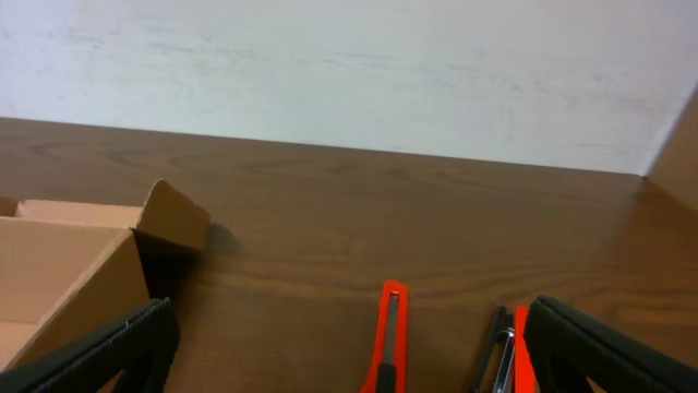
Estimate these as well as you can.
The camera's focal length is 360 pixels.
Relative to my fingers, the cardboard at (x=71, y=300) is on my left.
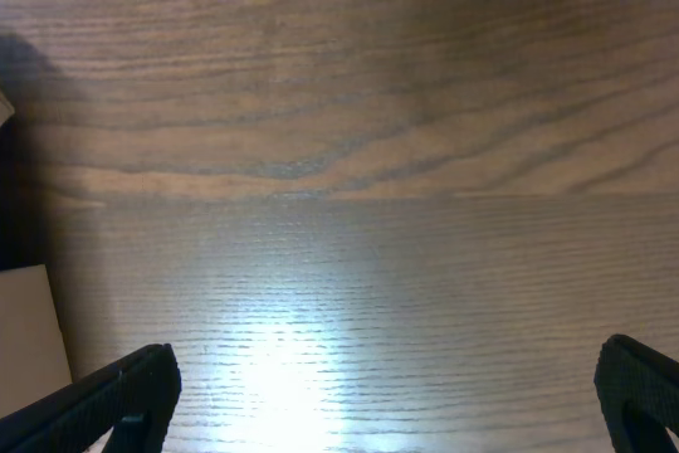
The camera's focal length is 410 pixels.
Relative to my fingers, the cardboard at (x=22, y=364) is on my left.
